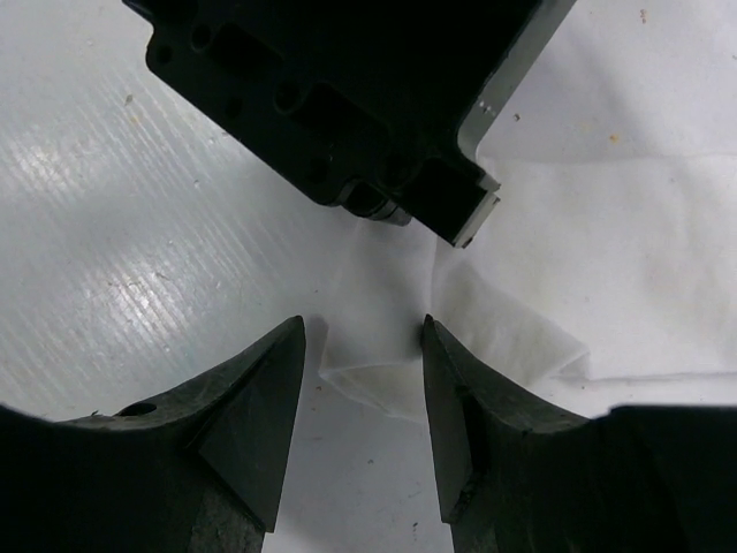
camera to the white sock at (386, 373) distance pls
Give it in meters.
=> 0.17 m
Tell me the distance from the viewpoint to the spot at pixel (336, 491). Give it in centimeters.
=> 16 cm
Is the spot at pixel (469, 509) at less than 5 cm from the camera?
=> nope
